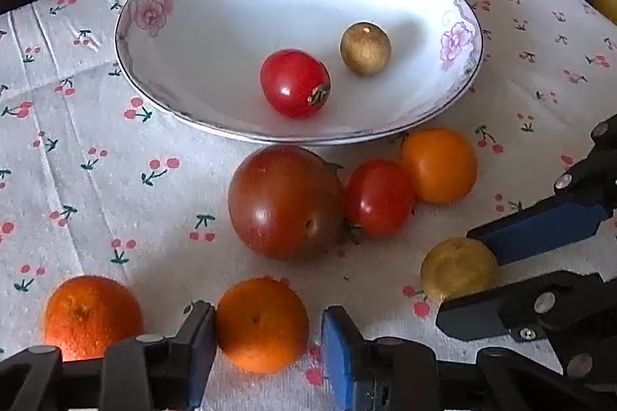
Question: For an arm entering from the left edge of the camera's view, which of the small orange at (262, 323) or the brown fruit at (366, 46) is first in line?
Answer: the small orange

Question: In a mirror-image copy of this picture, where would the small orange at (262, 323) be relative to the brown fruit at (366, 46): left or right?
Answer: right

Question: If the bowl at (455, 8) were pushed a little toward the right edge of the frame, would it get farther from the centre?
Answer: yes

